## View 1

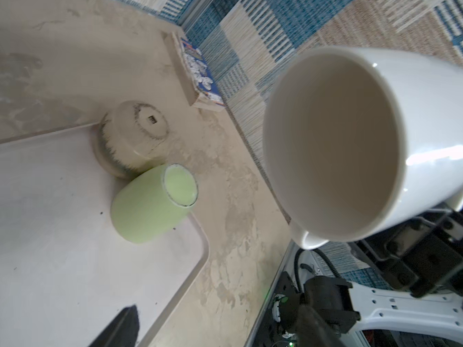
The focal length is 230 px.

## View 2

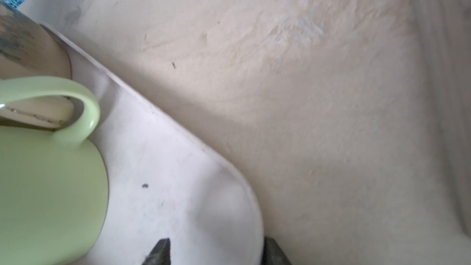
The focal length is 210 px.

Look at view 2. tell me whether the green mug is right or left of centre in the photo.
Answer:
left
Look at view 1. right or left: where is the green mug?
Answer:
left
